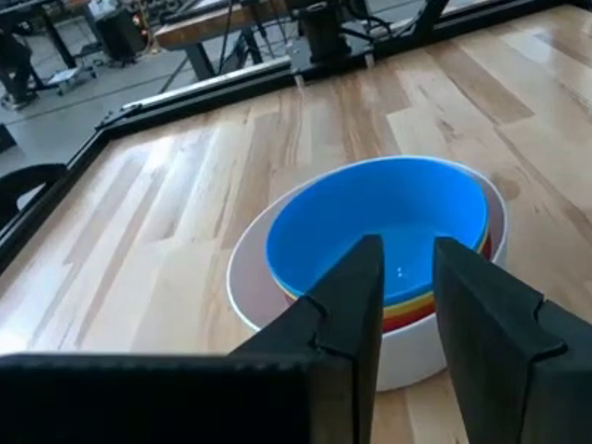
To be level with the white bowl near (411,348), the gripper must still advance 0.085 m.
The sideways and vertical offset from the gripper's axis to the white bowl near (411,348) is 0.010 m right and 0.092 m down.
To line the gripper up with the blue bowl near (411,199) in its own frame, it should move 0.018 m right and 0.062 m down.
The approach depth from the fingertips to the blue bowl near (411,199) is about 0.198 m.
